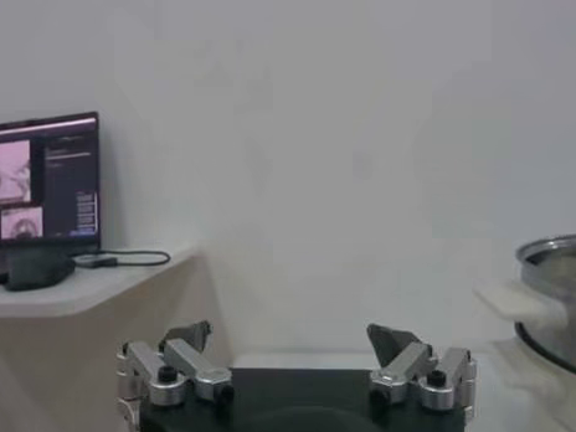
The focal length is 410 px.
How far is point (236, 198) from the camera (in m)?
0.73
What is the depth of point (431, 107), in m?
0.65
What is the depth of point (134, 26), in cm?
74.6
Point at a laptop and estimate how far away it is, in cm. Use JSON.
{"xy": [20, 165], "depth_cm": 77.5}
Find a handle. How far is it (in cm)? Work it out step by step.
Location: (517, 303)
Edges: (481, 285), (564, 327)
Span in pixels = sqrt((564 - 481)^2 + (327 - 285)^2) = 93 px
Actual span ≈ 8.3 cm
Depth = focal length * actual span / span in pixels = 410 * 8.3 / 93 = 36.6 cm
